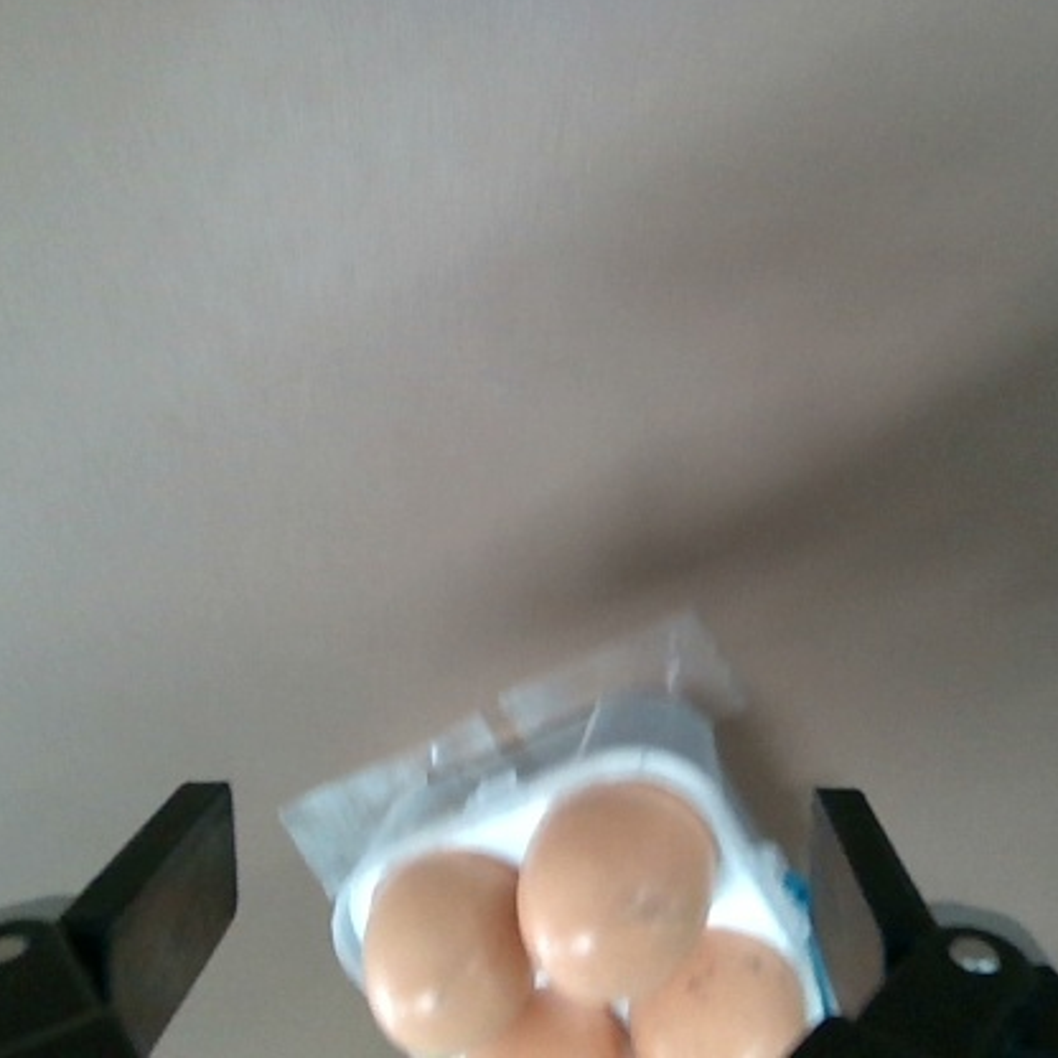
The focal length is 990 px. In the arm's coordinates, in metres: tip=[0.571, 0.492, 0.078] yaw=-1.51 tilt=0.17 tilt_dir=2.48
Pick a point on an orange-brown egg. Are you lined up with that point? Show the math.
Orange-brown egg: at (733, 1005)
Going straight down, the gripper lands at: (589, 605)
Error right in the picture ≈ 0.036 m
Error up in the picture ≈ -0.068 m
Picture right, in the arm's axes = (cos(yaw), sin(yaw)) = (cos(-1.51), sin(-1.51)) = (0.061, -0.998)
Picture up, in the arm's axes = (-sin(yaw), cos(yaw)) = (0.998, 0.061)
Move = error right · picture right + error up · picture up = 0.036 · (0.061, -0.998) + (-0.068) · (0.998, 0.061) = (-0.066, -0.040) m
Goal = tip + move = (0.571, 0.492) + (-0.066, -0.040) = (0.505, 0.452) m
Length of the move = √((-0.066)² + (-0.040)²) = 0.077 m
Lined up (within 0.02 m)? 0.077 ≥ 0.02, so no
